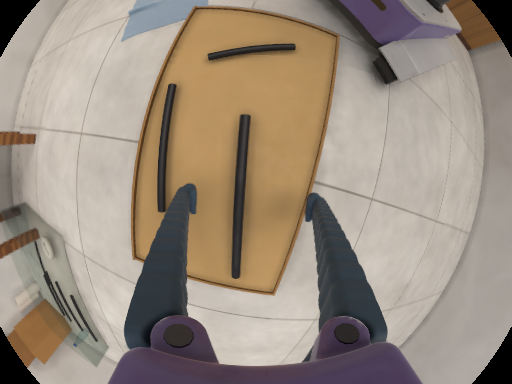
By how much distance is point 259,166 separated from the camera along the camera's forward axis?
0.352 meters

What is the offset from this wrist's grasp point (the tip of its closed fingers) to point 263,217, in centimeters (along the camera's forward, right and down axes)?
(6.8, 2.4, 3.9)

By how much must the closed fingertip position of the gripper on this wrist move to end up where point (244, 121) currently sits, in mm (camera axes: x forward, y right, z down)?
(11, -14, -150)

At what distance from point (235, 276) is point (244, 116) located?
1.140 ft

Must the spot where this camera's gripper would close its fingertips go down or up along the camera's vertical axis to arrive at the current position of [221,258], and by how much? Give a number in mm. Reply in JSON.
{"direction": "down", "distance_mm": 141}

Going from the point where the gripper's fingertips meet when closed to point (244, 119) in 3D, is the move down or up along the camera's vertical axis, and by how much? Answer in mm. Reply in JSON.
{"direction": "up", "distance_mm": 154}

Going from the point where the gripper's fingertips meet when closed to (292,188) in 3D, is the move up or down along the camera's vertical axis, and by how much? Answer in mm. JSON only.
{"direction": "up", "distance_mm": 23}

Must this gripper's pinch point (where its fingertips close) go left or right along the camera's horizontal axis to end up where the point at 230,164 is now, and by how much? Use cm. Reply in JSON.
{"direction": "left", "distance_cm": 4.4}

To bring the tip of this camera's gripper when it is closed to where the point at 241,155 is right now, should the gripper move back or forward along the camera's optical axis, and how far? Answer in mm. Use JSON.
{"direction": "forward", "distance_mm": 22}

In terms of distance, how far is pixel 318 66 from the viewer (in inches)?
12.36

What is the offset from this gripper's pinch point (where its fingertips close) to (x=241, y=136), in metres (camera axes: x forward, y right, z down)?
(0.017, -0.020, -0.121)

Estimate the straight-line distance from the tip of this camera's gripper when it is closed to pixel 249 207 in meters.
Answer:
0.066

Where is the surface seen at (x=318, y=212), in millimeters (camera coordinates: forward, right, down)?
(207, 78, 26)

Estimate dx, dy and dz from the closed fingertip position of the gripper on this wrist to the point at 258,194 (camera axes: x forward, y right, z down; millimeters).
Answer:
(59, 13, -10)

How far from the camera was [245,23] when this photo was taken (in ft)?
0.936

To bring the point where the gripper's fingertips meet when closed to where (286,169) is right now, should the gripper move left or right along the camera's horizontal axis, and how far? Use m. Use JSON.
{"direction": "right", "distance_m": 0.071}

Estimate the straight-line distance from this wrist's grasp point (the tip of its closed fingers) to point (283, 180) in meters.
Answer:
0.094

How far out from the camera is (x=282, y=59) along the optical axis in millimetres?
310
